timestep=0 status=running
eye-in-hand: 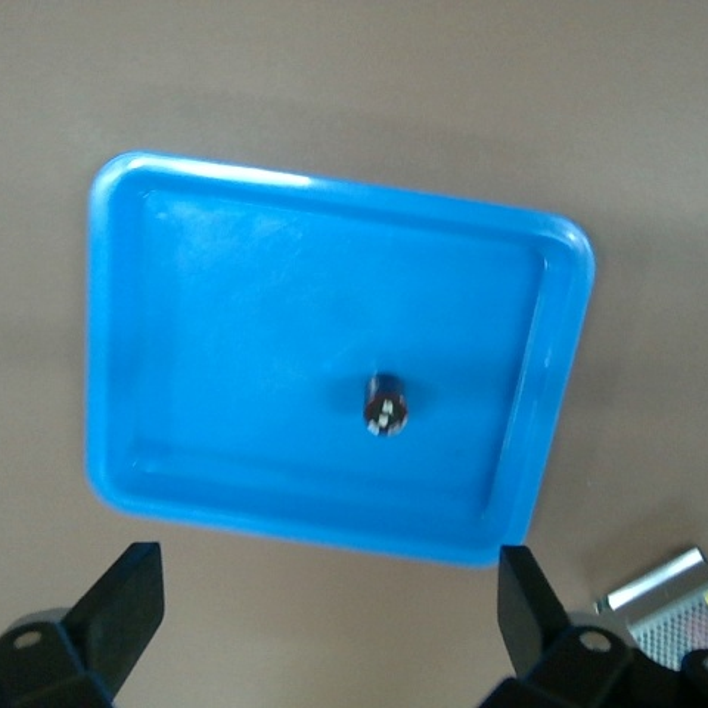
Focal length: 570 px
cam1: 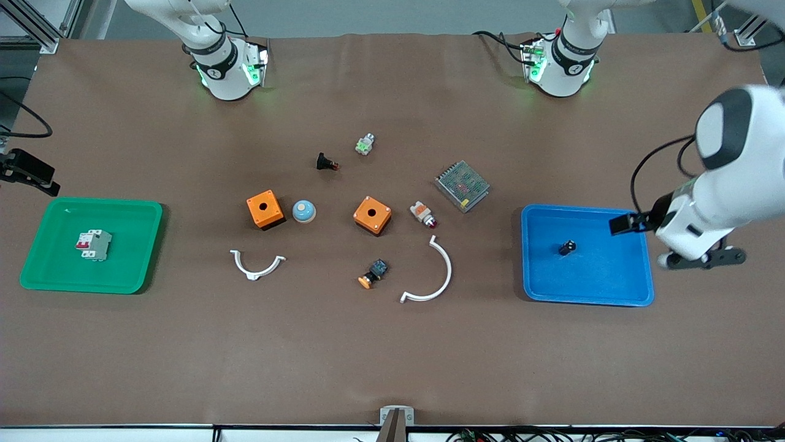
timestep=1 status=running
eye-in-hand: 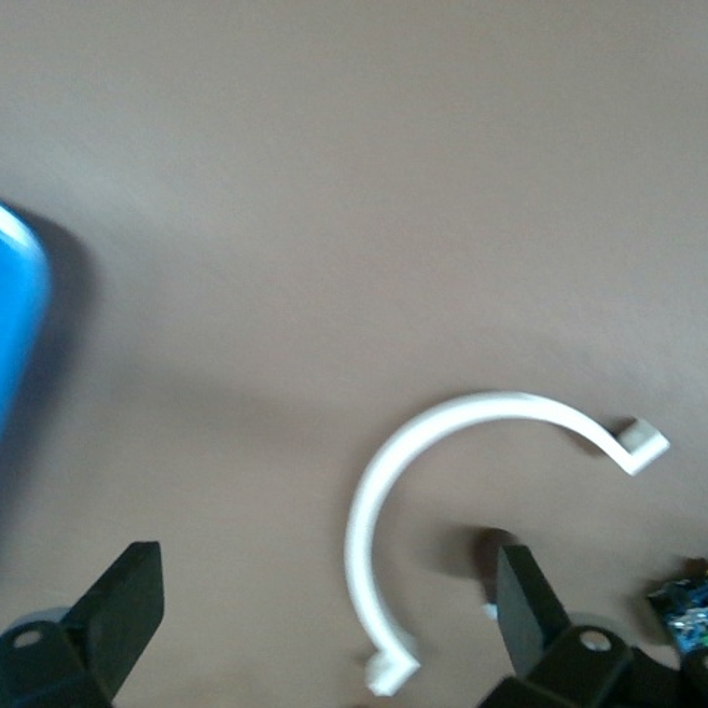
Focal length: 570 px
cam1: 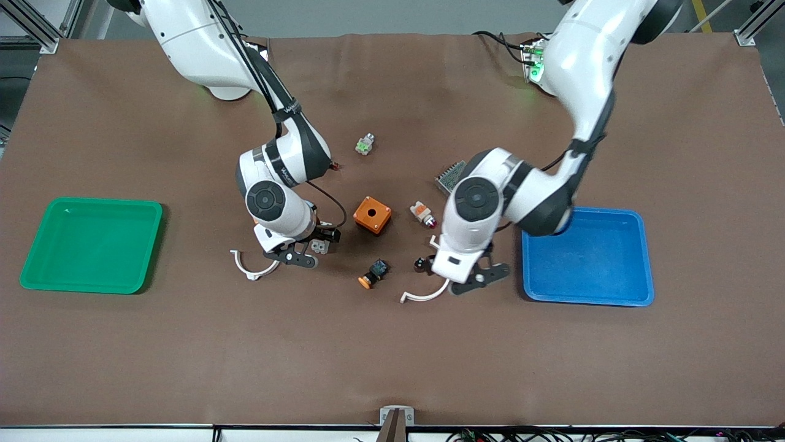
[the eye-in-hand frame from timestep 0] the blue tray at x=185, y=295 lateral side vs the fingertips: Left
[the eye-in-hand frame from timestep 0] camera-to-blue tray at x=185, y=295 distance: 16.1 inches
